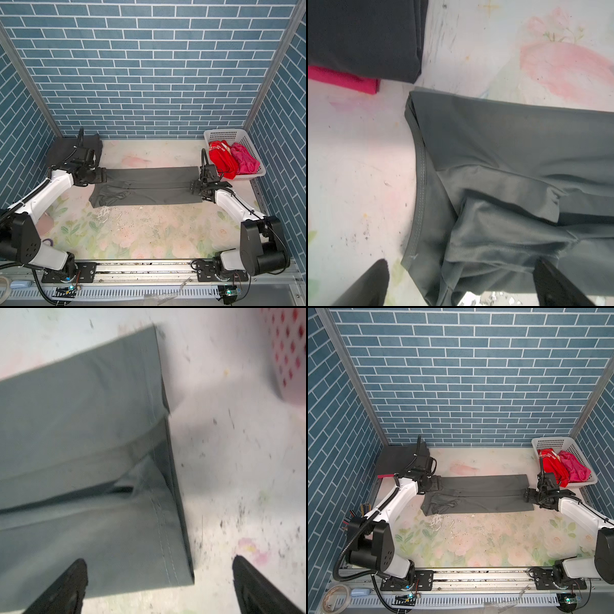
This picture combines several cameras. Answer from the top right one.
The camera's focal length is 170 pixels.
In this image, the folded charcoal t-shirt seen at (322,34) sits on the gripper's left.
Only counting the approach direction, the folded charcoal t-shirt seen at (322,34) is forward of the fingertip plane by 153 mm.
